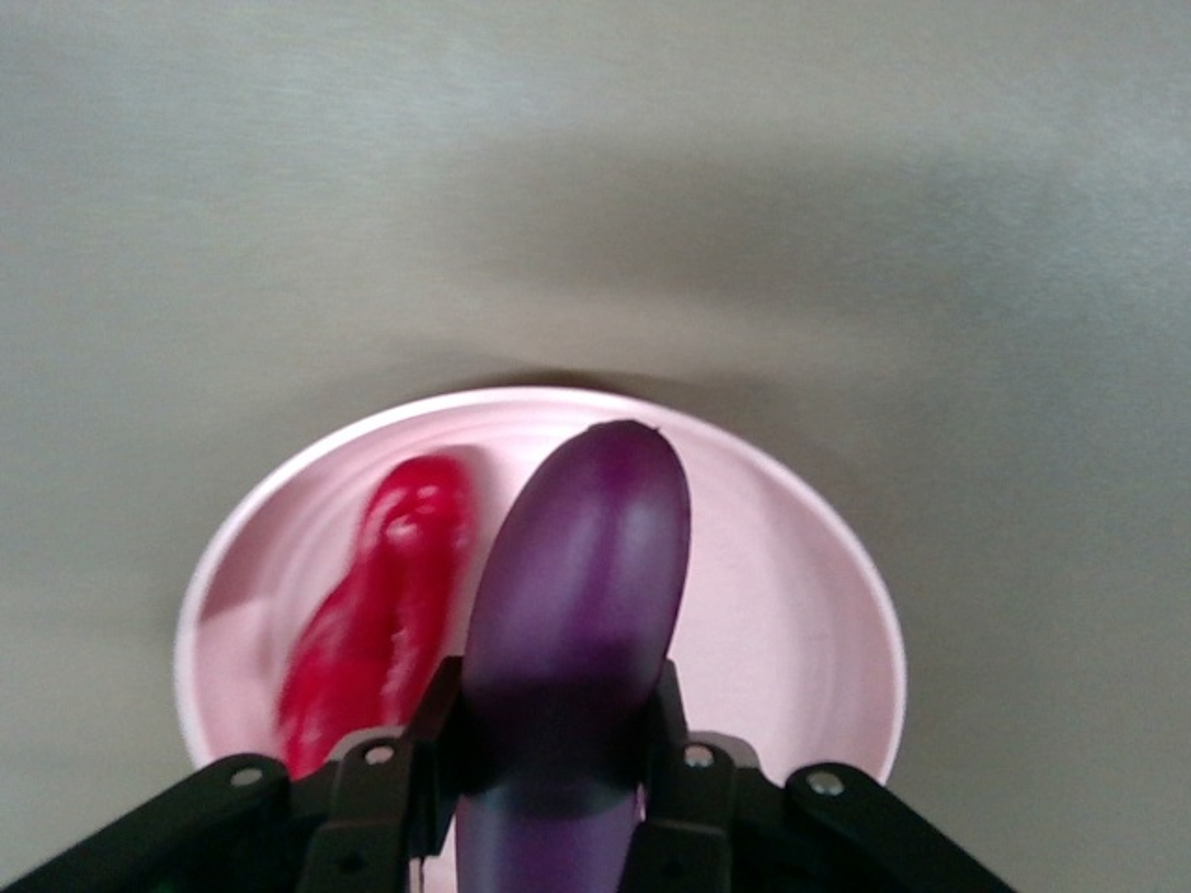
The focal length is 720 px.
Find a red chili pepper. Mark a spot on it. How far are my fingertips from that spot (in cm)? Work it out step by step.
Where the fingertips would meet: at (556, 727), depth ≈ 16.4 cm
Red chili pepper: at (373, 614), depth ≈ 18.1 cm
Forward = object depth - fingertip depth = 18.1 - 16.4 = 1.7 cm
Right of the fingertips ≈ -4.7 cm
Down from the fingertips ≈ -2.2 cm
Distance = √(forward² + right² + down²) = √(1.7² + (-4.7)² + (-2.2)²) = 5.5 cm
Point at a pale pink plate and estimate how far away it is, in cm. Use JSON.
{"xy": [801, 614], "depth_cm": 19.9}
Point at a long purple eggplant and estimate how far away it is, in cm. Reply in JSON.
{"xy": [568, 596], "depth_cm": 12.3}
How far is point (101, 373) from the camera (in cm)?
18.9
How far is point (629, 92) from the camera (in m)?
0.164
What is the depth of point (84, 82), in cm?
16.4
